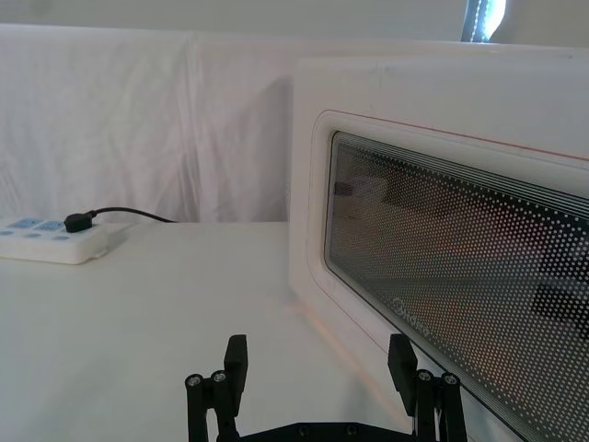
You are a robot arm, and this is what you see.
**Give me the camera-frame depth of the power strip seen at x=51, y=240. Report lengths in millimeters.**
about 461 millimeters

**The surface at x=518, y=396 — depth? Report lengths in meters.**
about 0.179 meters

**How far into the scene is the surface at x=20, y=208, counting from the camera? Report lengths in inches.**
about 25.3 inches

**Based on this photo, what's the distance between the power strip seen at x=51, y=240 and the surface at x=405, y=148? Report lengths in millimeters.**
about 453 millimeters

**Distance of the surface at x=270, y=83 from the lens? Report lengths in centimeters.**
about 61.3 centimeters

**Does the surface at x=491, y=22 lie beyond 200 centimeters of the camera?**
no

